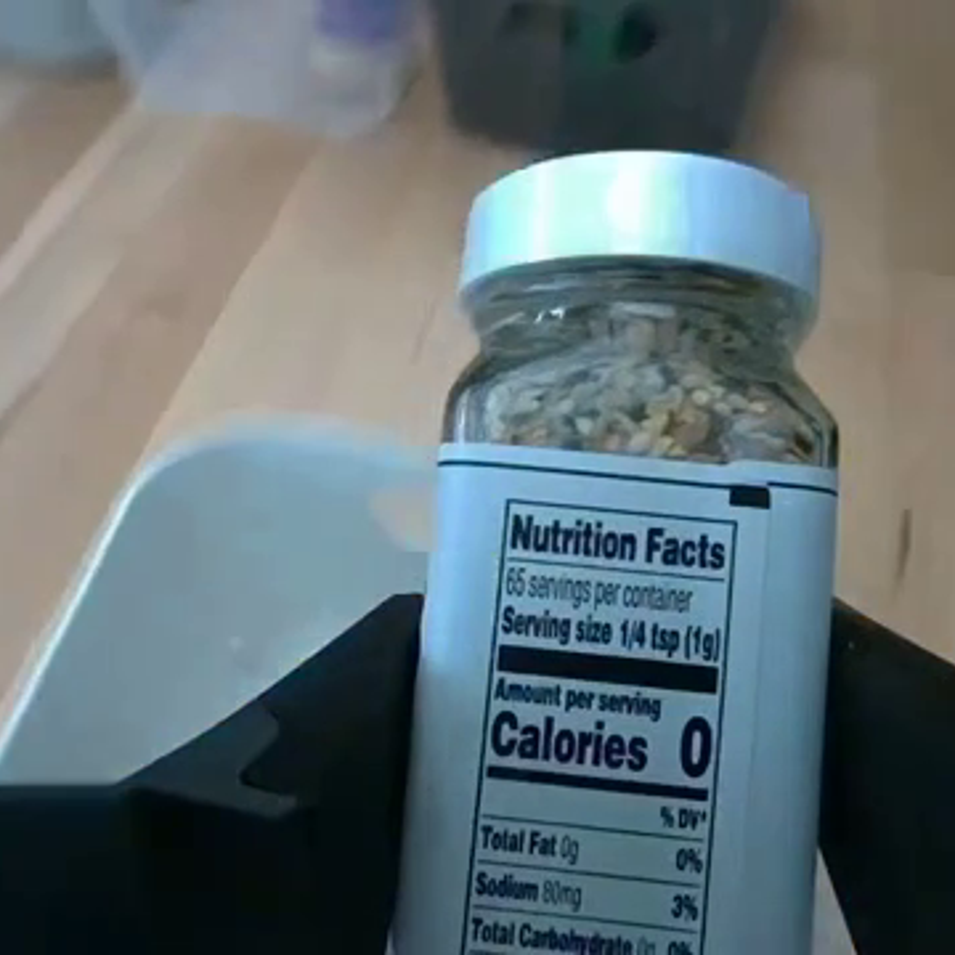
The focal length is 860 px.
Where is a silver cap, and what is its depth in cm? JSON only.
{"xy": [637, 226], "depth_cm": 8.7}
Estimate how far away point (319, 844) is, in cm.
6.7
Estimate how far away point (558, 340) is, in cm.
9.0
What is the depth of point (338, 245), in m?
0.33
